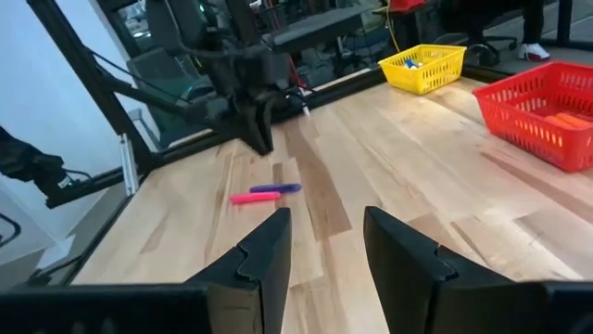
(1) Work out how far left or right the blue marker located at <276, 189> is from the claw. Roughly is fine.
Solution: About 5 cm to the left, I think.
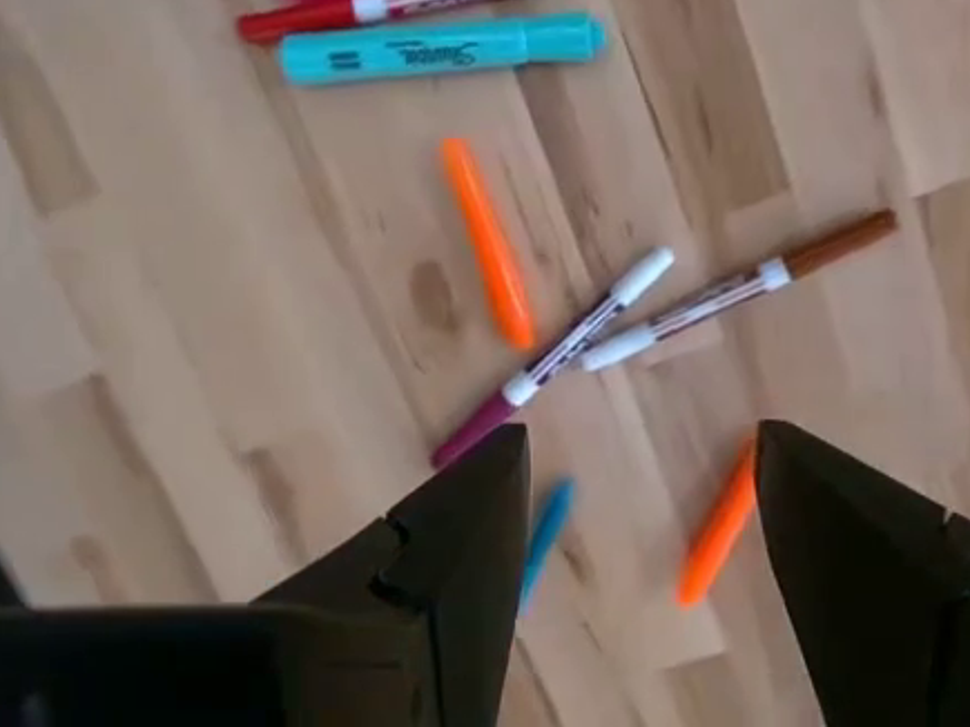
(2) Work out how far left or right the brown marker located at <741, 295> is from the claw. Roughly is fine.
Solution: About 6 cm to the right, I think.
